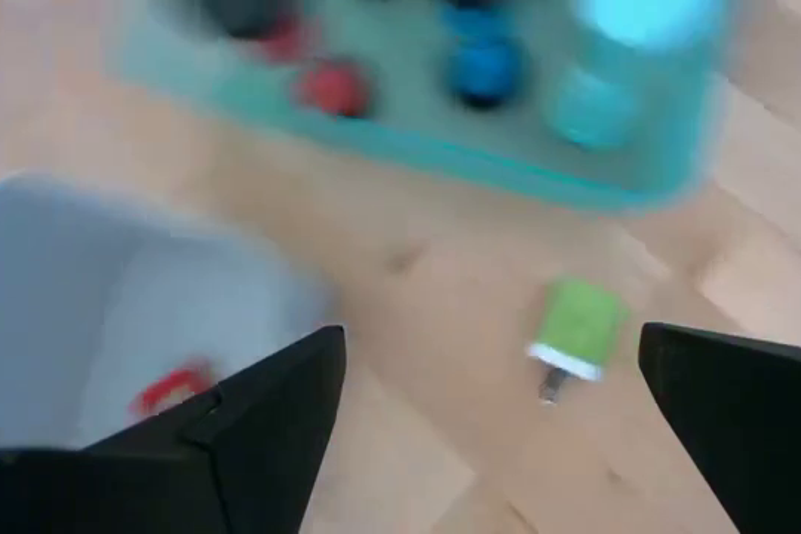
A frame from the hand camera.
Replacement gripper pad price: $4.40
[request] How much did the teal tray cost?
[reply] Can't tell from the photo
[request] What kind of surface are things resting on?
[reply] A light wooden surface
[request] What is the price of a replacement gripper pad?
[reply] $4.40
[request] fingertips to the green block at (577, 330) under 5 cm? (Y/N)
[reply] N
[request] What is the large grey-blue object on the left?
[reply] It looks like an open plastic bin or container.
